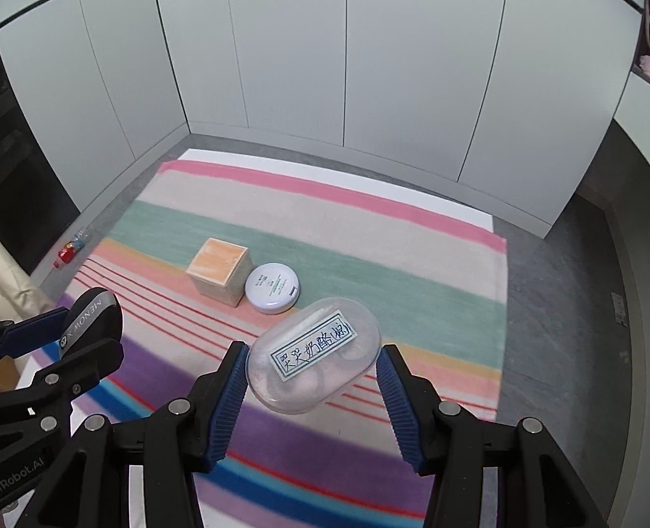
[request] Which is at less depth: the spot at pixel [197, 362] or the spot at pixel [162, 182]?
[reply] The spot at pixel [197, 362].
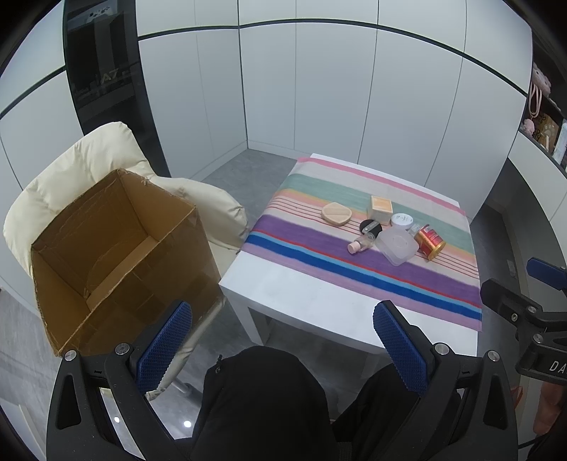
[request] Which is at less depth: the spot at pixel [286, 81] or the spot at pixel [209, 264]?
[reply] The spot at pixel [209, 264].
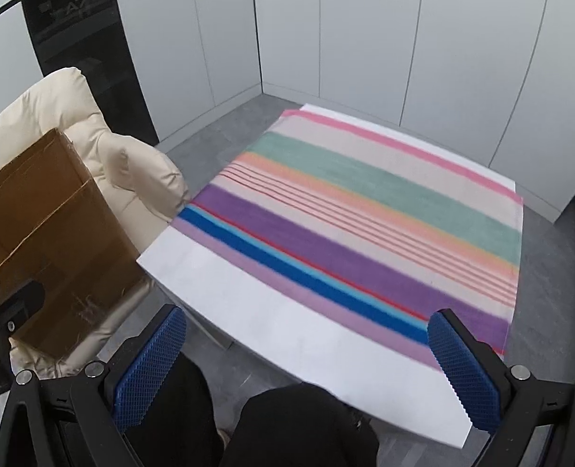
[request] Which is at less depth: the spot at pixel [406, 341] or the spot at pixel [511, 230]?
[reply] The spot at pixel [406, 341].
